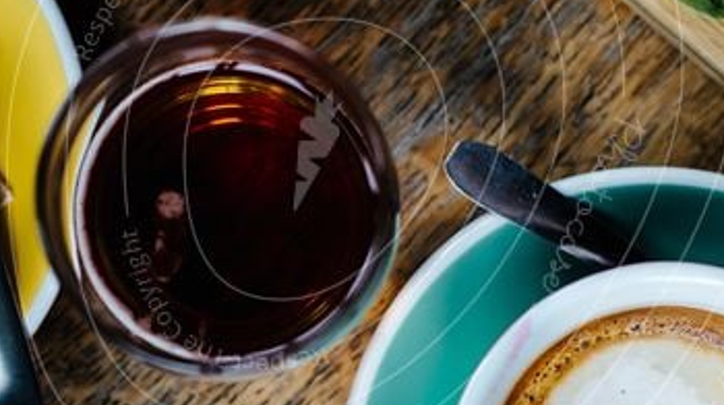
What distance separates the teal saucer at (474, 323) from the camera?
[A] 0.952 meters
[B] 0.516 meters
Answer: B
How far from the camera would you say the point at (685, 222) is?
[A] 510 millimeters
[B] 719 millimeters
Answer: A
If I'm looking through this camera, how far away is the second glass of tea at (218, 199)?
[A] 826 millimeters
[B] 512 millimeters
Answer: B
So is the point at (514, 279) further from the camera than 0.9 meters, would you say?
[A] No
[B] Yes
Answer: A
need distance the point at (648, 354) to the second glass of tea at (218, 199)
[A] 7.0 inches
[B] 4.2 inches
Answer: B
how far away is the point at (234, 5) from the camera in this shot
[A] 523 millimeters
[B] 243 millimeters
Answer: A
